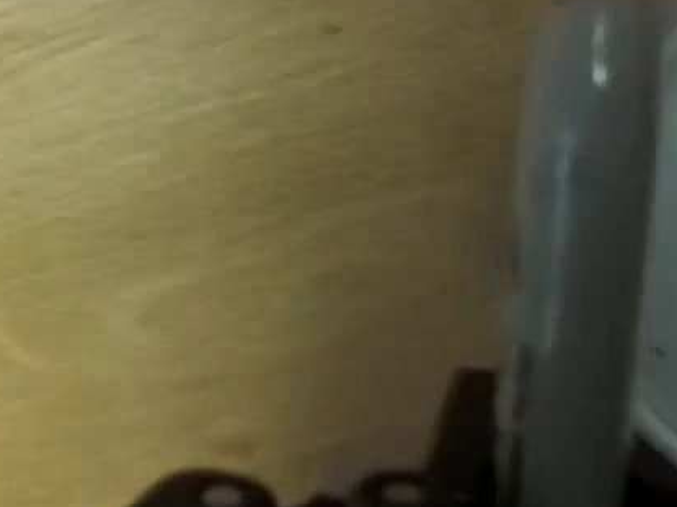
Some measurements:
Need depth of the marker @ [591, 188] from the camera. 0.118 m
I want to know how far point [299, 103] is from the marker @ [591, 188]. 0.198 m
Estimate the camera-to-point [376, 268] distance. 0.323 m
